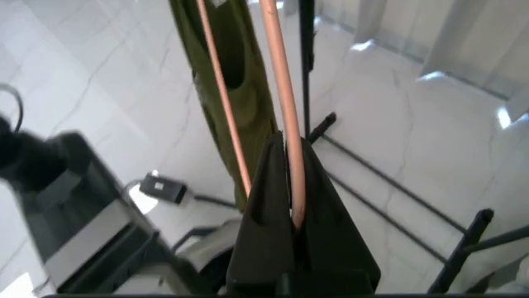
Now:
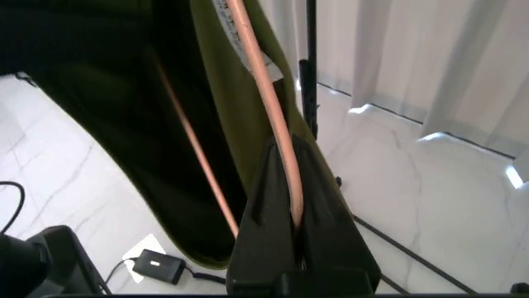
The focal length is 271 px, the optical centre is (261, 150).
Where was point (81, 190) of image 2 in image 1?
[84, 121]
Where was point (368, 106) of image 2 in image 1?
[370, 43]
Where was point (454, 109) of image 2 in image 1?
[457, 47]
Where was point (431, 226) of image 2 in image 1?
[417, 160]
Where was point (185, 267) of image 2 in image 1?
[187, 190]
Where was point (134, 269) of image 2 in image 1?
[140, 189]
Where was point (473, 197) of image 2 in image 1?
[460, 135]
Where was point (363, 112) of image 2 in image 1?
[364, 50]
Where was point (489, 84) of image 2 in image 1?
[497, 19]
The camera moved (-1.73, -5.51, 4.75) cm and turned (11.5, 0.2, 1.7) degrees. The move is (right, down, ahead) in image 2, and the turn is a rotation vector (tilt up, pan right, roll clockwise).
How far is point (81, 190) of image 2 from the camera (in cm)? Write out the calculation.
Match in image 1: (84, 121)
Lens distortion: small
With the camera's turn undone = (84, 121) rotated by (-11.5, -0.2, -1.7) degrees = (83, 181)
Disparity in y = 181 - 190 = -9 px, too small to triangulate
Estimated depth ≈ 153.6 cm
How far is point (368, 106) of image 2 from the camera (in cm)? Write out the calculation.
Match in image 1: (370, 43)
Lens distortion: small
With the camera's turn undone = (370, 43) rotated by (-11.5, -0.2, -1.7) degrees = (361, 99)
Disparity in x = 361 - 368 = -7 px, too small to triangulate
Estimated depth ≈ 158.2 cm
